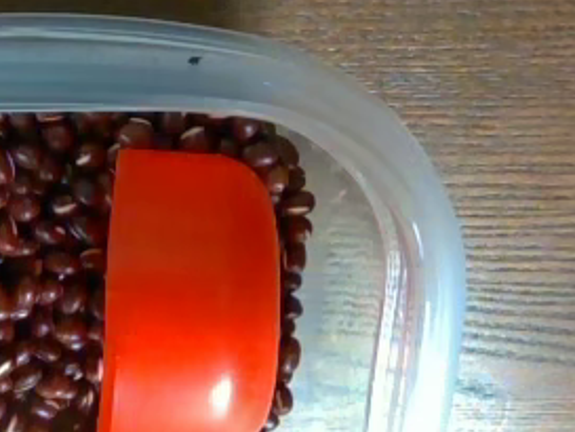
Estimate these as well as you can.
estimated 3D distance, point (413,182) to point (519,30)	9 centimeters
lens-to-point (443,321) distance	11 centimeters
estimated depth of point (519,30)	18 centimeters
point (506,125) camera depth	19 centimeters
